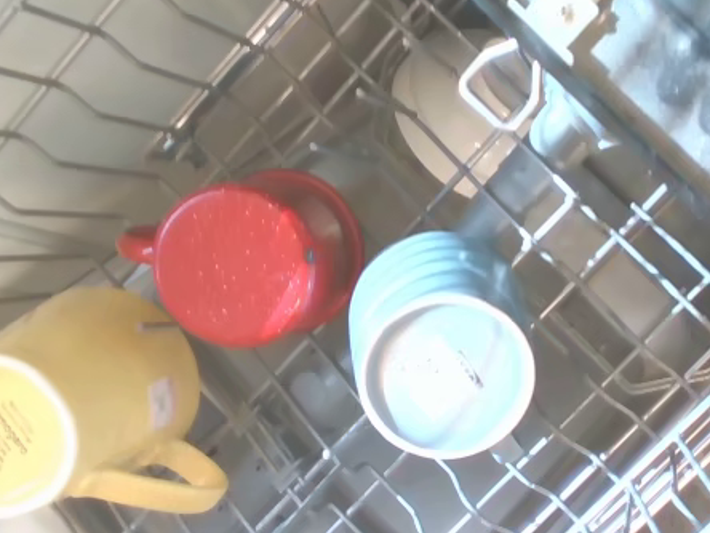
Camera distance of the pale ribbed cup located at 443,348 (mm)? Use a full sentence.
From the viewpoint of this photo, the pale ribbed cup located at 443,348 is 402mm away.
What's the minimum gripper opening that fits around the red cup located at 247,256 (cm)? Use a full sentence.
The true width of the red cup located at 247,256 is 7.7cm.
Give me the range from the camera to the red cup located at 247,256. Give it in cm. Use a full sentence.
The camera is separated from the red cup located at 247,256 by 45.1cm.
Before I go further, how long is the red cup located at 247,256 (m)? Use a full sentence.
In the real world, the longest dimension of the red cup located at 247,256 is about 0.111m.
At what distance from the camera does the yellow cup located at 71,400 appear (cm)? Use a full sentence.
The distance from the camera to the yellow cup located at 71,400 is 44.3cm.
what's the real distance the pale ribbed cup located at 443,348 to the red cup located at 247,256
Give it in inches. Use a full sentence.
Taking depth into account, the pale ribbed cup located at 443,348 and the red cup located at 247,256 are 4.5in apart.
